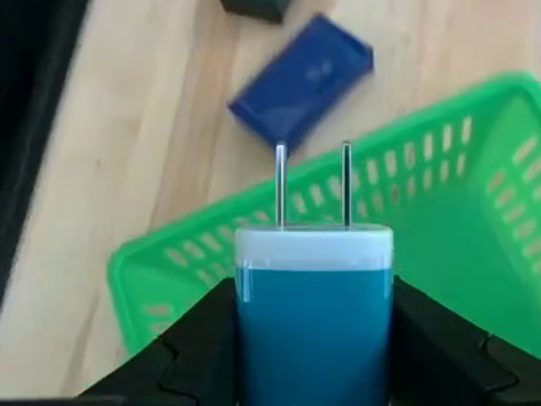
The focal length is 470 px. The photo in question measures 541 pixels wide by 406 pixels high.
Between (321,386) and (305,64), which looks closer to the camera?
(321,386)

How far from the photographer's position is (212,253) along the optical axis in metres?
0.182

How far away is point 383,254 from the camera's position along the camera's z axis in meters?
0.092

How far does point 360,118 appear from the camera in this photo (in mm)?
229

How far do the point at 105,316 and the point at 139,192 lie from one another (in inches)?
2.60

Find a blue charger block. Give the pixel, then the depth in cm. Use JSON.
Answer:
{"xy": [314, 326], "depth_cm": 9.2}

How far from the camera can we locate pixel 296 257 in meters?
0.093

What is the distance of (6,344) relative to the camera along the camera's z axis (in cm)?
24.5

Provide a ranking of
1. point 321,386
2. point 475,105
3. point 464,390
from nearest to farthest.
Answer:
point 464,390, point 321,386, point 475,105

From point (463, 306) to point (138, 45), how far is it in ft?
0.720

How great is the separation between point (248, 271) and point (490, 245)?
5.43 inches

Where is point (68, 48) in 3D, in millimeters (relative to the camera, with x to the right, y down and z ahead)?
(-115, -88, 273)

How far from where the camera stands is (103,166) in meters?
0.259

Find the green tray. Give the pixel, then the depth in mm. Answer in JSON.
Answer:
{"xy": [508, 241], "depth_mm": 191}

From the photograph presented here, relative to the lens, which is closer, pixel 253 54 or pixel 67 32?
pixel 253 54

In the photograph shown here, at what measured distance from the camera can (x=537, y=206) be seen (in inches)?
6.56

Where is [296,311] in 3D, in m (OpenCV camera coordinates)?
(0.005, 0.021, 0.093)

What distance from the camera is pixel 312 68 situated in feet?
0.727

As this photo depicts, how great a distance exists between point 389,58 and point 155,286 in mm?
154
